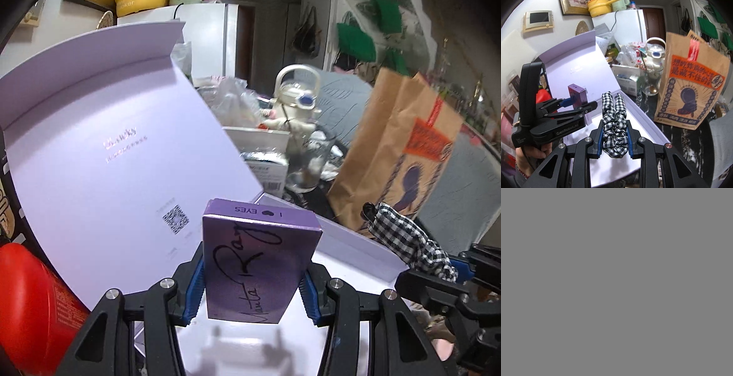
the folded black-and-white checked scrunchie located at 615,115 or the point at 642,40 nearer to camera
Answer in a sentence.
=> The folded black-and-white checked scrunchie located at 615,115 is in front.
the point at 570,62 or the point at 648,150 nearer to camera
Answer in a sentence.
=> The point at 648,150 is in front.
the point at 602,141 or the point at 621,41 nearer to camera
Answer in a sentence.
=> The point at 602,141 is in front.
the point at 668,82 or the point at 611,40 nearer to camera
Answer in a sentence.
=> The point at 668,82 is in front.
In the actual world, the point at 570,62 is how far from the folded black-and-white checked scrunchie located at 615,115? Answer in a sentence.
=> I'd say 0.268m.
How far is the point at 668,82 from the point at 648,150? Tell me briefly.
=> approx 0.140m
